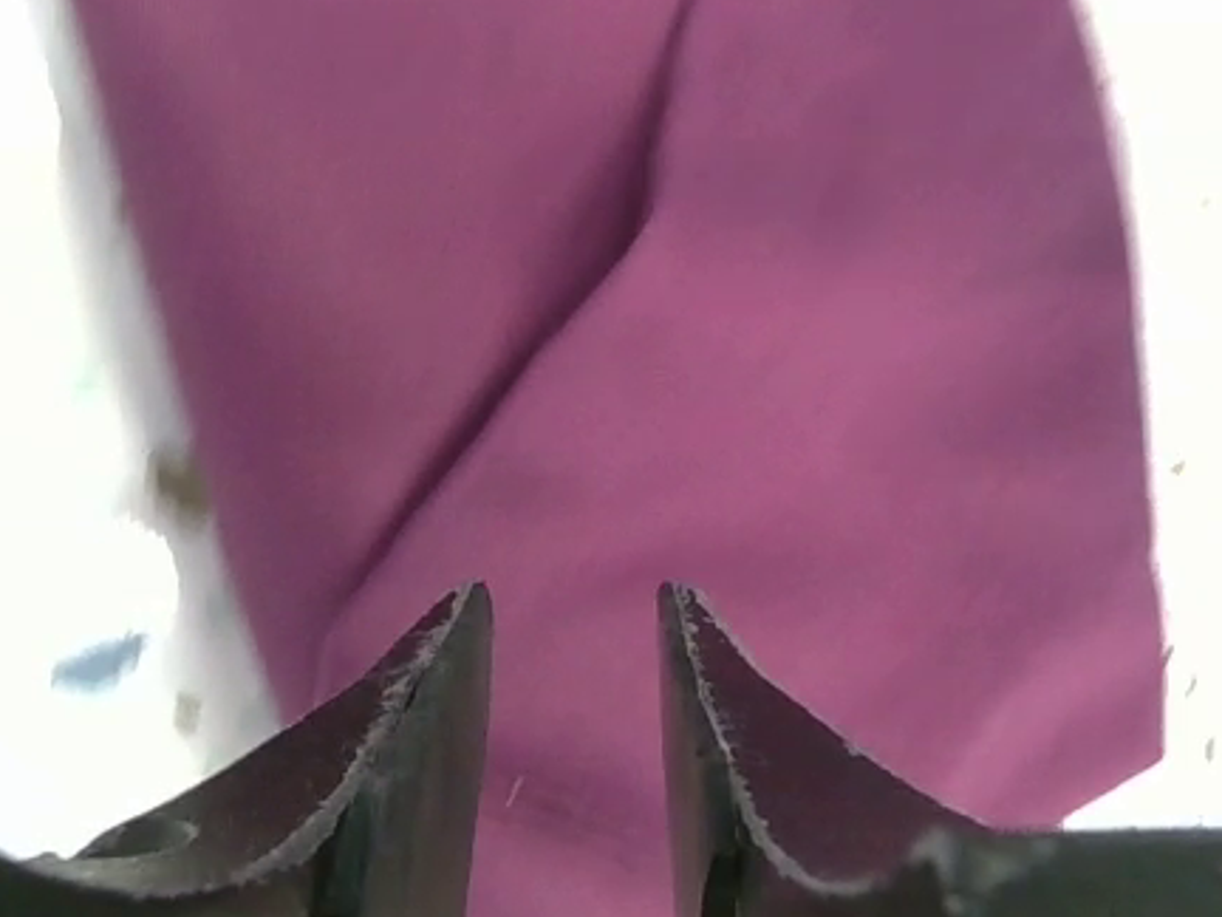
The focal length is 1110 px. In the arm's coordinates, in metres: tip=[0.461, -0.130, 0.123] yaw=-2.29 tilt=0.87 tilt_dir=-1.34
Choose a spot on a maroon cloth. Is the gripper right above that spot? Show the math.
Maroon cloth: at (603, 111)
Spot straight below the gripper: (374, 492)
Offset right in the picture ≈ 0.059 m
Offset up in the picture ≈ 0.073 m
Picture right, in the arm's axes = (cos(yaw), sin(yaw)) = (cos(-2.29), sin(-2.29)) = (-0.659, -0.752)
Picture up, in the arm's axes = (-sin(yaw), cos(yaw)) = (0.752, -0.659)
Move = offset right * picture right + offset up * picture up = 0.059 * (-0.659, -0.752) + 0.073 * (0.752, -0.659) = (0.016, -0.092) m
New position = tip + move = (0.461, -0.130) + (0.016, -0.092) = (0.477, -0.222) m
Length of the move = sqrt(0.016^2 + (-0.092)^2) = 0.093 m
Lined up (within 0.02 m)? 0.093 >= 0.02, so no
